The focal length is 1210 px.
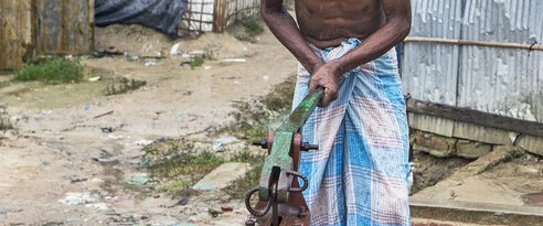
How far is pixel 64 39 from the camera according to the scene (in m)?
15.4

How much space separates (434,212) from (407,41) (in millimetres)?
3155

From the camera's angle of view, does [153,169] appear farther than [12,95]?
No

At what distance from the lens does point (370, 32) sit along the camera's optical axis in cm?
426

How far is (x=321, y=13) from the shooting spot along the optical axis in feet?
13.9

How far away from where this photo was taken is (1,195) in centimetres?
876

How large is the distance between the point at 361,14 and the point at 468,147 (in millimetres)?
5284

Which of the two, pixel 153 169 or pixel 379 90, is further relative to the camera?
pixel 153 169

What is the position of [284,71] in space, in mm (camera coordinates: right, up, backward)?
(151, 497, -14398)

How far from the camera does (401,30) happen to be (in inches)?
163

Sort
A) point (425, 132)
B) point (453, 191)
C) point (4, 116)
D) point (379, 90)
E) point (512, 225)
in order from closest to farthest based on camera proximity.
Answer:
1. point (379, 90)
2. point (512, 225)
3. point (453, 191)
4. point (425, 132)
5. point (4, 116)

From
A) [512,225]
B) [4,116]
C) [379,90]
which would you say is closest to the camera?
[379,90]

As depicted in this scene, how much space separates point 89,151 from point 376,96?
21.1 feet

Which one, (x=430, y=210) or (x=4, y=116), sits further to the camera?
(x=4, y=116)

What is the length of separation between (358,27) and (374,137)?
1.29 feet

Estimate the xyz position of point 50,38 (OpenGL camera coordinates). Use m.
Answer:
(-2.78, 0.94, -15.32)

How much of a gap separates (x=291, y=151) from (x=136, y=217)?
5051mm

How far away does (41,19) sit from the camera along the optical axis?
50.3 feet

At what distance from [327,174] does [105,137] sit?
6.92 m

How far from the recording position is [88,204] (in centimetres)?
857

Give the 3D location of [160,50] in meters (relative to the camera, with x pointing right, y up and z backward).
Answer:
(-1.44, 0.82, -15.77)

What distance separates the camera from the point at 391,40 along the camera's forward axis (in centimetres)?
411

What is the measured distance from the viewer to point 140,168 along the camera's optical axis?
9.78m
